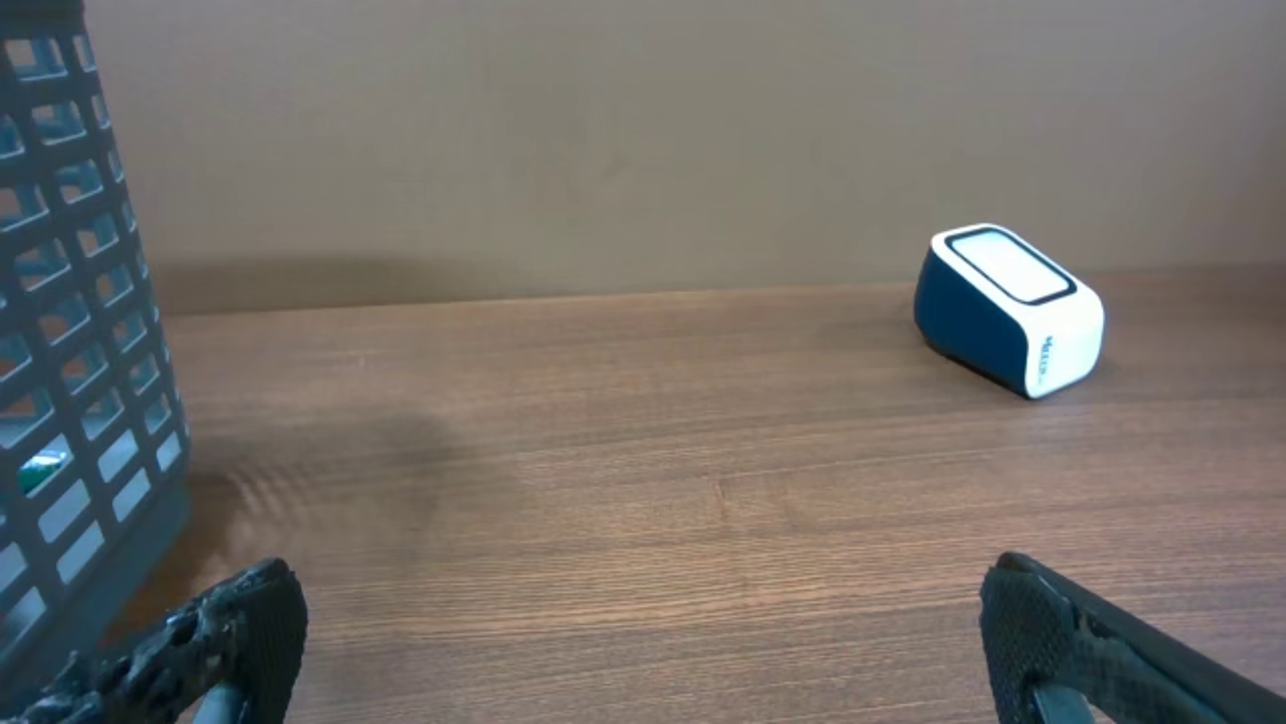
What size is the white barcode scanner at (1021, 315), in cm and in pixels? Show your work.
True size ≈ 13.7 cm
Edges: (923, 266), (1098, 353)
Apparent size = √((1098 - 923)² + (353 - 266)²) = 195 px
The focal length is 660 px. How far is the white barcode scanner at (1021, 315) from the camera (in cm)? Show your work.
Depth = focal length × true size / apparent size = 660 × 13.7 / 195 = 46.4 cm
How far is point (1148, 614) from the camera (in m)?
0.301
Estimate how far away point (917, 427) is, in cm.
43.5
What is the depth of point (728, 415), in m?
0.451
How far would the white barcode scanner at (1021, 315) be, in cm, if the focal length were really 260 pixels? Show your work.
Depth = focal length × true size / apparent size = 260 × 13.7 / 195 = 18.3 cm
